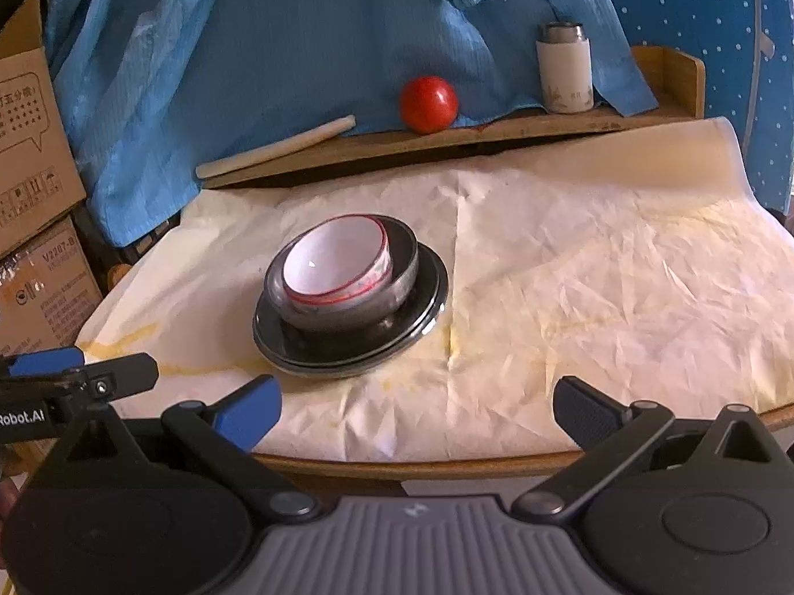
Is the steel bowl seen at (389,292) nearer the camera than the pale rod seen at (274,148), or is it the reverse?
the steel bowl

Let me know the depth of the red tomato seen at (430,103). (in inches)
about 18.2 in

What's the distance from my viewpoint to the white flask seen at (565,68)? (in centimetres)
about 43.4 cm

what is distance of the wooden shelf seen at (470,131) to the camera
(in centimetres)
about 48.0 cm

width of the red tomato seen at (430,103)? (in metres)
about 0.069 m

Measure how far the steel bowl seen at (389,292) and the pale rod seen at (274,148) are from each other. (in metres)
about 0.342 m

